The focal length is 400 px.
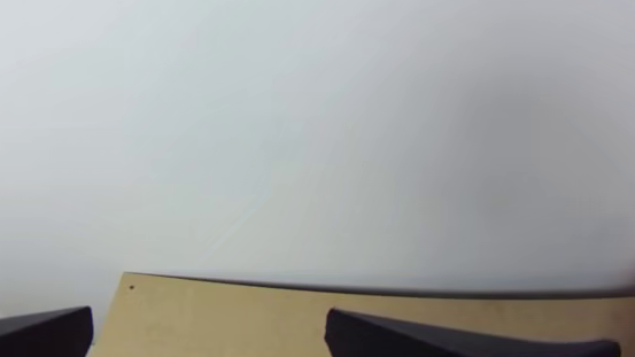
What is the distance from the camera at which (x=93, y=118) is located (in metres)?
0.387

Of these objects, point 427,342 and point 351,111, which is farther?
point 351,111

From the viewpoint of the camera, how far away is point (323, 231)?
51.3 cm

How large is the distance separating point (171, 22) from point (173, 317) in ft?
1.303

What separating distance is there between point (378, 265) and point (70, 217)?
0.453 m

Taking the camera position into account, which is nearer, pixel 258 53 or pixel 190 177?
pixel 258 53

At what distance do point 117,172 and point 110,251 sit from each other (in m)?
0.172

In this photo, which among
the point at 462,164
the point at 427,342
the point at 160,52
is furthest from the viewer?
the point at 462,164

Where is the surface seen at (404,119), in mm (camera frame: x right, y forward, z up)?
(93, 408, 61)

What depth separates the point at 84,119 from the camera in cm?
38.7

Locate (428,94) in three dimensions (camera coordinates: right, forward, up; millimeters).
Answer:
(116, 389, 85)

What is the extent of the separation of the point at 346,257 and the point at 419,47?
0.309 metres

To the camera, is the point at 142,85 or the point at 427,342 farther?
the point at 142,85

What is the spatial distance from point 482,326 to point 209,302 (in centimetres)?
42.0

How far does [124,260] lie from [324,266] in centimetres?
30.5

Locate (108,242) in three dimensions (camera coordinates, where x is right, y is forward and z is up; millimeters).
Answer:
(-306, 524, -94)

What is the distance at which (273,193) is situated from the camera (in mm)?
468

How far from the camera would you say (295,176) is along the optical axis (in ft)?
1.488

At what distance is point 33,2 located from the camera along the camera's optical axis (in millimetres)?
290

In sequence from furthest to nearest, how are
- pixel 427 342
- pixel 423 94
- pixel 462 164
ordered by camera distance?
pixel 462 164 → pixel 423 94 → pixel 427 342

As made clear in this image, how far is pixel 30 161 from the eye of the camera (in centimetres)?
41.9

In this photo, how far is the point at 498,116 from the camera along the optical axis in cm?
40.7

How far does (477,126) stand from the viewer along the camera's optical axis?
41.4 cm
